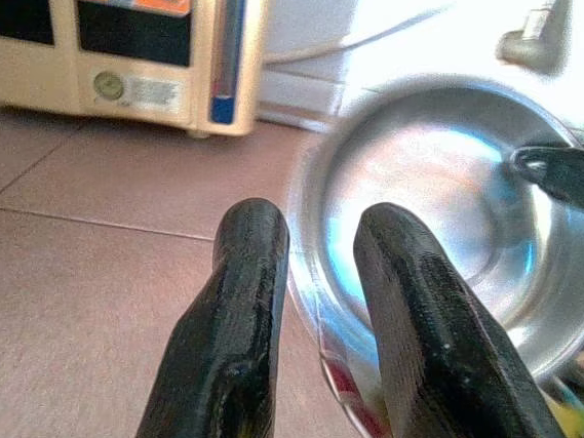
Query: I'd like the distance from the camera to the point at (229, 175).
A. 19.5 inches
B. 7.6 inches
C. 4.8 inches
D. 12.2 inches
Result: D.
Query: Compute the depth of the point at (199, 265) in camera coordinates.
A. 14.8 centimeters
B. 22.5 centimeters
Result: B.
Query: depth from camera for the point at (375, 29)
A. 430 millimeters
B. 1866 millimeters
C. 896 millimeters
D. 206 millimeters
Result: A.
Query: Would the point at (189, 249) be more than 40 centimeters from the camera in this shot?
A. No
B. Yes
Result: A.
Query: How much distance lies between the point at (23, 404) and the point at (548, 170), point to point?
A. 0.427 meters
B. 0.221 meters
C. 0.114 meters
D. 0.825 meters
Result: B.
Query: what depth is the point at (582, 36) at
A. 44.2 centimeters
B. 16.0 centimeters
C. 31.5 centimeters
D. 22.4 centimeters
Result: A.
